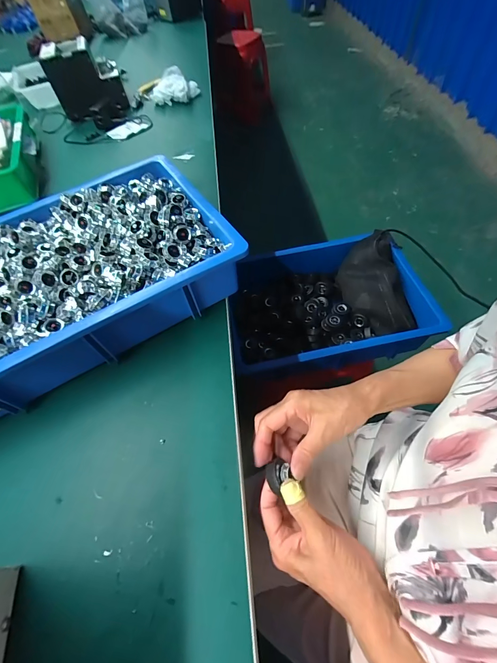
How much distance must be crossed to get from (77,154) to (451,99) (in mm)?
2451

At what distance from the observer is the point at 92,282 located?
38.5 cm

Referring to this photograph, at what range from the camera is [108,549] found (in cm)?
30.4

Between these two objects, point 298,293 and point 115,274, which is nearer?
point 115,274

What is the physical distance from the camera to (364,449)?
0.426 m

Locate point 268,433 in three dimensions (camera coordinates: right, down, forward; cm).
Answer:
(2.3, 11.9, 35.6)

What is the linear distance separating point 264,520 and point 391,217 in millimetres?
1611

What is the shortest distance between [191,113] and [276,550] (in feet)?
3.095

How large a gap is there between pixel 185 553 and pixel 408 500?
8.71 inches

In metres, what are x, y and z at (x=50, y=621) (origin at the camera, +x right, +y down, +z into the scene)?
(-0.183, 0.267, 0.280)

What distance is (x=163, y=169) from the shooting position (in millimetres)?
513

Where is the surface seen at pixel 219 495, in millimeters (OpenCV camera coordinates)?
(-30, 171, 318)

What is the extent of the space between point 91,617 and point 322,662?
0.279 metres

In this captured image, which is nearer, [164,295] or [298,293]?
[164,295]

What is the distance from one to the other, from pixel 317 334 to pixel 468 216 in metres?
1.433

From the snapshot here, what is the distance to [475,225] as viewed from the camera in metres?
1.520

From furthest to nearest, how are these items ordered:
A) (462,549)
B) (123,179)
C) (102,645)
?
(123,179)
(102,645)
(462,549)

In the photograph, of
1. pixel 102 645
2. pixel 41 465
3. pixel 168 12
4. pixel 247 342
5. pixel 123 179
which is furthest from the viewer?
pixel 168 12

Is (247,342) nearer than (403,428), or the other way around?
(403,428)

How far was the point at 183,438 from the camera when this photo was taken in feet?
1.165

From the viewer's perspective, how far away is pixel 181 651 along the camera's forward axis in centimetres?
25.7

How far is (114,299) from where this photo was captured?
14.48 inches

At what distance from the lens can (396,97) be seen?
84.55 inches
